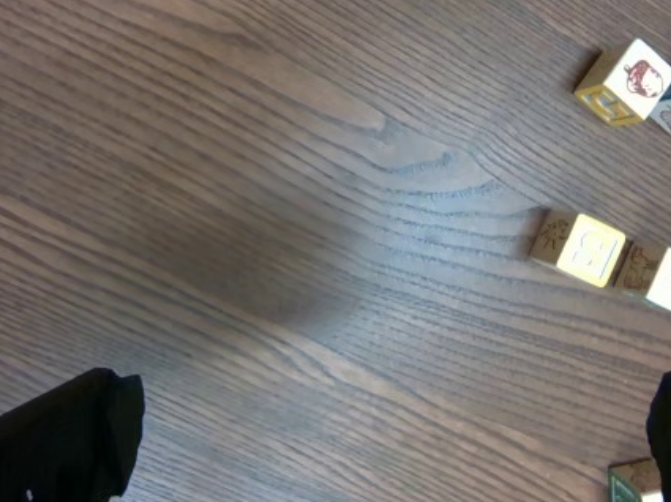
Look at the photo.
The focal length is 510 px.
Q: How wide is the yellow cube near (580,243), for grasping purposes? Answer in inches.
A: 1.6 in.
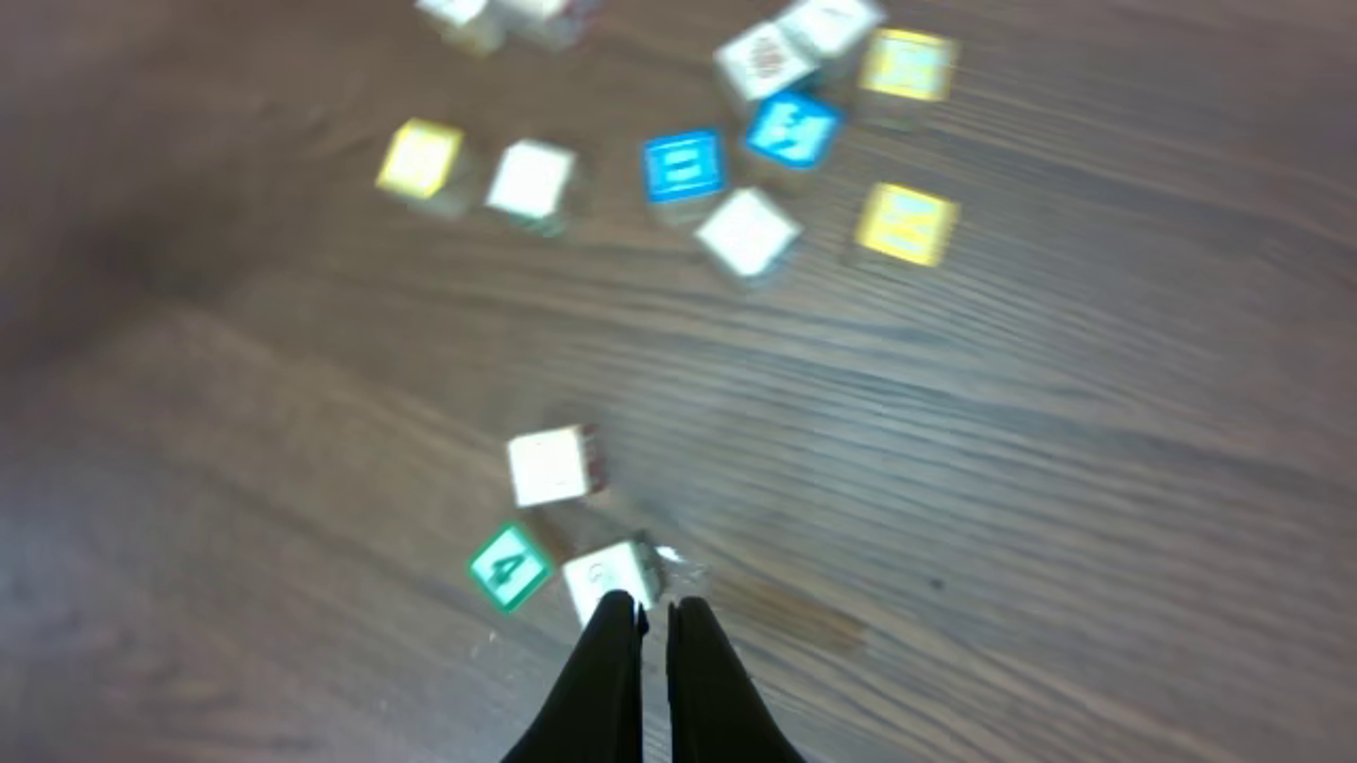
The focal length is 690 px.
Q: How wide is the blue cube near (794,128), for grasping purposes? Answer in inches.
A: 1.3 in.
